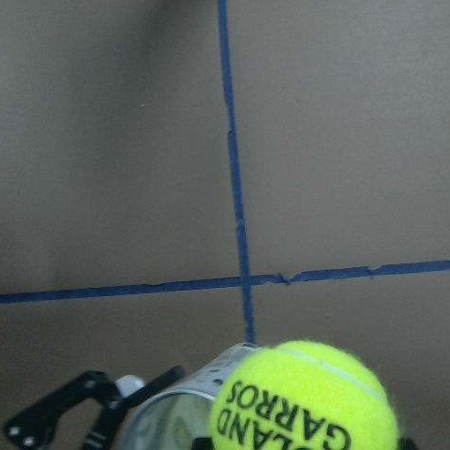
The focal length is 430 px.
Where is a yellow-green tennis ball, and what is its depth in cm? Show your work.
Pixel: (300, 394)
Edges: (217, 395), (385, 395)
Apparent span = 385 - 217 = 168 px
Actual span ~ 6.0 cm
Distance from the camera = focal length * actual span / apparent span = 430 * 6.0 / 168 = 15.4 cm
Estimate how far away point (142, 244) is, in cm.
46.5
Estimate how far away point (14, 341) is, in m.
0.470
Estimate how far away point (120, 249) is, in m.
0.467
